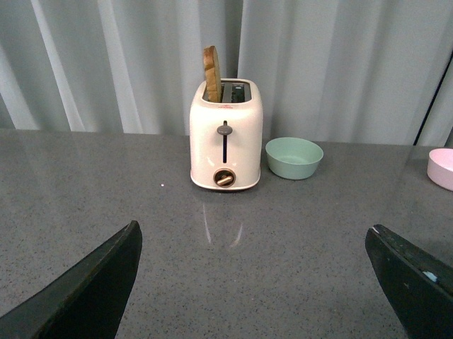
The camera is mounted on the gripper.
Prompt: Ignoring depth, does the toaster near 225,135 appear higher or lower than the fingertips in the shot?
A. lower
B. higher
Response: B.

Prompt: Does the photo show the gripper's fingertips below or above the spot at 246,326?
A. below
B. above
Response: B.

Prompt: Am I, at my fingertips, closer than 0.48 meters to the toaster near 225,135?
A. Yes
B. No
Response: A.

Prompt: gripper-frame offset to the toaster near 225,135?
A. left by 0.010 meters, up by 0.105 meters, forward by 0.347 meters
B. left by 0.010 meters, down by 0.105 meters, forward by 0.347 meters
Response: B.

